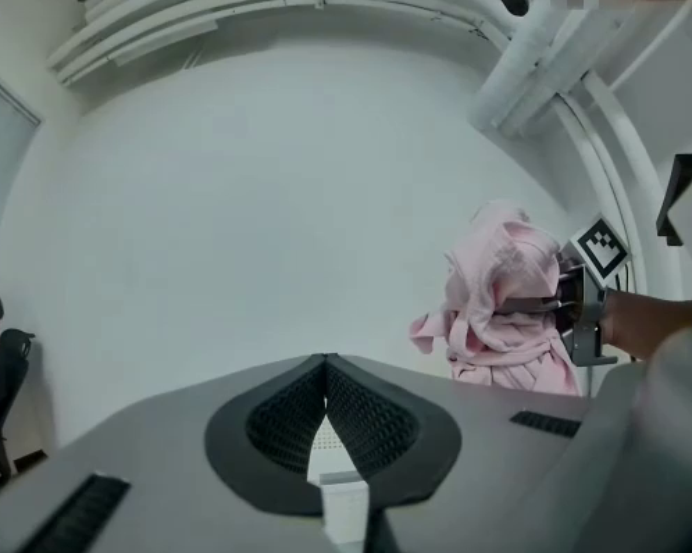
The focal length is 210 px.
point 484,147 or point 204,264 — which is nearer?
point 204,264

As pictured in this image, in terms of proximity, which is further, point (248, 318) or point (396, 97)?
point (396, 97)

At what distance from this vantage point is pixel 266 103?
75.2cm

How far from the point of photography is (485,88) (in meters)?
0.619

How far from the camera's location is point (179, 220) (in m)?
0.652

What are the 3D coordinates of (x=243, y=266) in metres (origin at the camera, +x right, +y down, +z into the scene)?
(-0.354, -0.031, 0.675)

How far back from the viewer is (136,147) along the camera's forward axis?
0.637 metres

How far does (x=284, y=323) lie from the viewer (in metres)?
0.678

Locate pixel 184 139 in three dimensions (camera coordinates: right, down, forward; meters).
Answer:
(-0.750, -0.627, 0.680)

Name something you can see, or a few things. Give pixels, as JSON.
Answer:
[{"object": "pink garment", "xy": [492, 266]}]

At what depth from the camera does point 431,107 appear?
0.882 metres

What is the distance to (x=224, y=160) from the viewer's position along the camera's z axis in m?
0.699

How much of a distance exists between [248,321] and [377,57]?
161.0 centimetres

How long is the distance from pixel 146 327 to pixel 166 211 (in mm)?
470

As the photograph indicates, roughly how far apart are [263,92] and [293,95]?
0.541ft

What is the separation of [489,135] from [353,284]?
44.80 inches

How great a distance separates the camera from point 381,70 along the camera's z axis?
87.5 centimetres

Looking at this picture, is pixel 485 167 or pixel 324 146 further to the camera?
pixel 485 167
